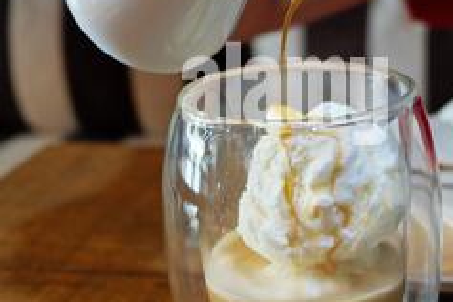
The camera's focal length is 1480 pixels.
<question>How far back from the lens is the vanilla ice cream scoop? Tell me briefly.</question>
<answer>Close to 42.5 centimetres.</answer>
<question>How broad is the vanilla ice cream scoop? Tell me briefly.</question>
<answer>About 5.2 centimetres.</answer>
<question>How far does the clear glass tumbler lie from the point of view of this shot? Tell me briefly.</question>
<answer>Roughly 42.8 centimetres from the viewpoint.</answer>
